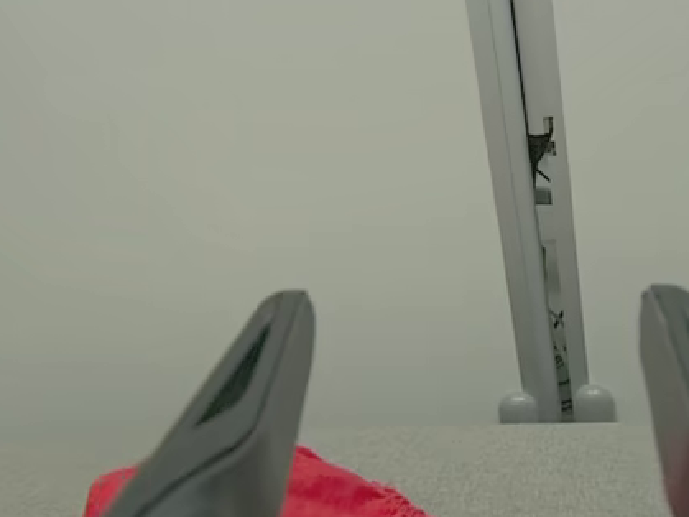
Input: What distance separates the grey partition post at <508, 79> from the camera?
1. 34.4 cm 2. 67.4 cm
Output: 2. 67.4 cm
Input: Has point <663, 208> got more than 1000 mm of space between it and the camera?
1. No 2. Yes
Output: 1. No
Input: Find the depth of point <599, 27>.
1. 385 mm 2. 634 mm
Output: 2. 634 mm
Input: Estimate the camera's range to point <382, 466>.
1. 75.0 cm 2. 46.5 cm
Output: 2. 46.5 cm
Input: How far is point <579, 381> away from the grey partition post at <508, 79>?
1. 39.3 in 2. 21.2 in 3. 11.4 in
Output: 3. 11.4 in
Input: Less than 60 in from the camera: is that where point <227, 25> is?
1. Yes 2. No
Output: 1. Yes
